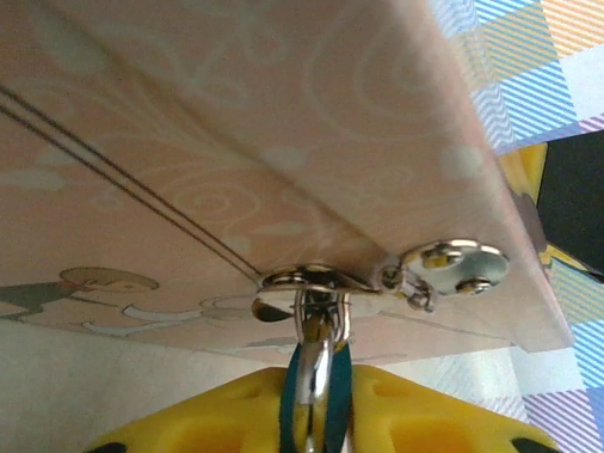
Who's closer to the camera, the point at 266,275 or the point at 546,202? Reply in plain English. The point at 266,275 is closer to the camera.
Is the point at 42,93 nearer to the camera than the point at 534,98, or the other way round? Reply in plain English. The point at 42,93 is closest.
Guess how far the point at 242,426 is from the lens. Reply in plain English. Maybe 7.0 centimeters.
